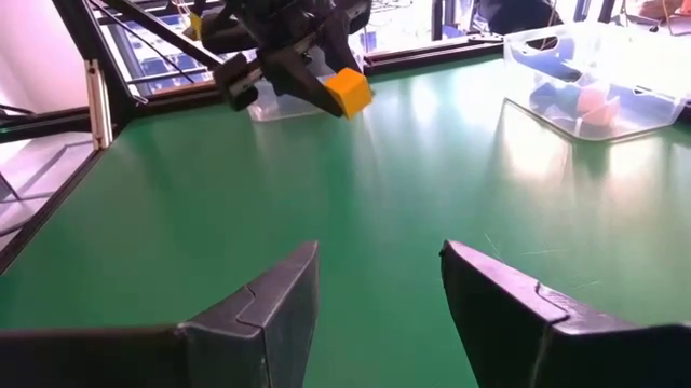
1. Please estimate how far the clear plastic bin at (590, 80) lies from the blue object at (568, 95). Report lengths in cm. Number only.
3.0
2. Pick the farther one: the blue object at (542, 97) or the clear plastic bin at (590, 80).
blue object
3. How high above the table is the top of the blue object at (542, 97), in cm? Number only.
4.4
